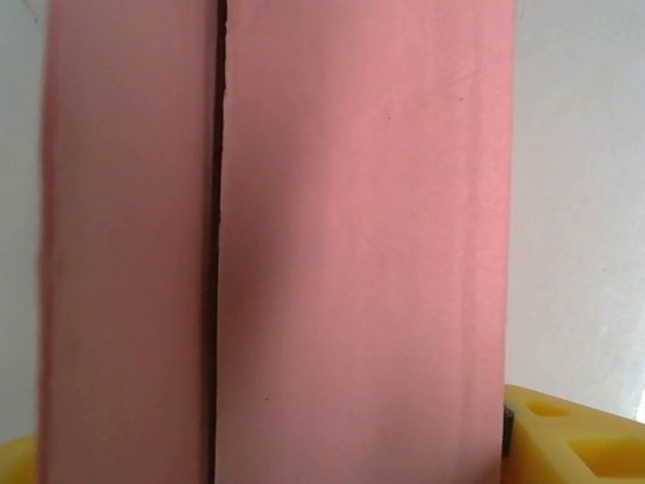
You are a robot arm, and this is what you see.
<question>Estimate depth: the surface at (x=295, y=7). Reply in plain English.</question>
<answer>Around 5.9 centimetres.</answer>
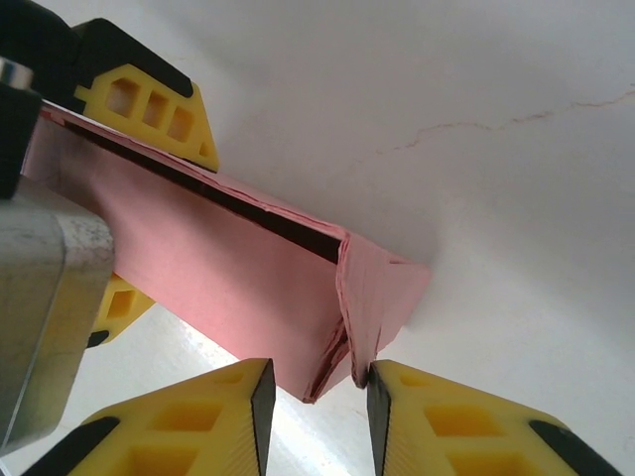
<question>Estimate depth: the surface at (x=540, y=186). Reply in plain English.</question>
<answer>Around 19.4 centimetres.</answer>
